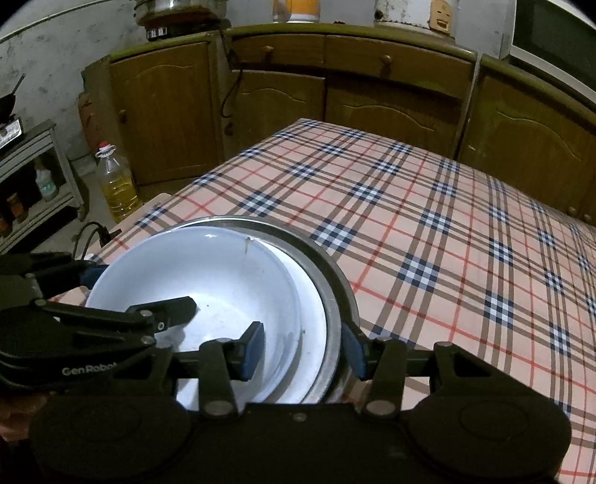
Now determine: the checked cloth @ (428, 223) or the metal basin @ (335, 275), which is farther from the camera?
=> the checked cloth
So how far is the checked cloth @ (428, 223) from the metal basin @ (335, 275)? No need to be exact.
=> 18 centimeters
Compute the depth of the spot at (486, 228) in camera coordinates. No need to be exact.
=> 32 centimeters
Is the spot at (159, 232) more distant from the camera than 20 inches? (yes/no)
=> no
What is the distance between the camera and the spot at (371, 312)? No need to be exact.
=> 24 centimeters
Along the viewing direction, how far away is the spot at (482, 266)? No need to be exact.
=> 28 centimeters
